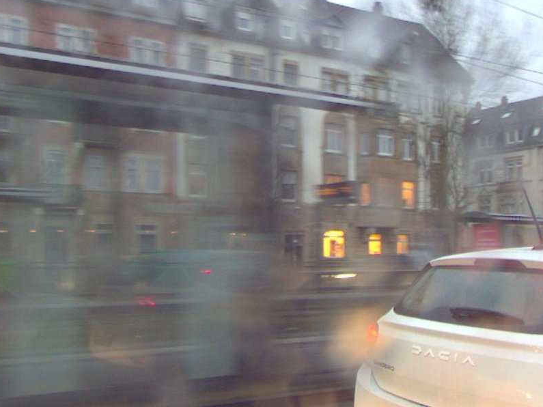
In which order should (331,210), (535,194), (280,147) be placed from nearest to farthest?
(280,147)
(331,210)
(535,194)

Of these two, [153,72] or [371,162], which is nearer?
[153,72]

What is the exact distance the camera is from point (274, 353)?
5686 millimetres

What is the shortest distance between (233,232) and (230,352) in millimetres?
1033

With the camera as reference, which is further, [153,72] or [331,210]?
[331,210]

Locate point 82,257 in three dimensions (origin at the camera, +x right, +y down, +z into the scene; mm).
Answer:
(-1366, 374, 4765)

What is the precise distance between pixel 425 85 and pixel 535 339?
215 inches

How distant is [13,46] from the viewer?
4442 mm

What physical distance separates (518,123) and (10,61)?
69.8 m

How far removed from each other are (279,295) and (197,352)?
0.86 meters

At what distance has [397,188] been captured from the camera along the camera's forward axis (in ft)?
166

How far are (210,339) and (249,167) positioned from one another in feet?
4.96

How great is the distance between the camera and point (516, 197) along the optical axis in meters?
67.8

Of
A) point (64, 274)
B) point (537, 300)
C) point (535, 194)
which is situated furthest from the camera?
point (535, 194)

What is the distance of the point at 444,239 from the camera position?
7690mm

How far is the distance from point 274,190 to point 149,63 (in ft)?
4.74

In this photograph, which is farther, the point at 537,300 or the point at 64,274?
the point at 64,274

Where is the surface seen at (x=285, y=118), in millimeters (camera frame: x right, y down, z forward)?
(109, -692, 5774)

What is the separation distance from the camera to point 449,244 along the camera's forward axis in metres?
7.63

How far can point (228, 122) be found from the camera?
603 centimetres

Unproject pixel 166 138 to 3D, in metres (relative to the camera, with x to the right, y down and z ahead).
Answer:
(-0.83, -0.49, 5.25)

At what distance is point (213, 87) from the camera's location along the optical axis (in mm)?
5480

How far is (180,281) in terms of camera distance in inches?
211
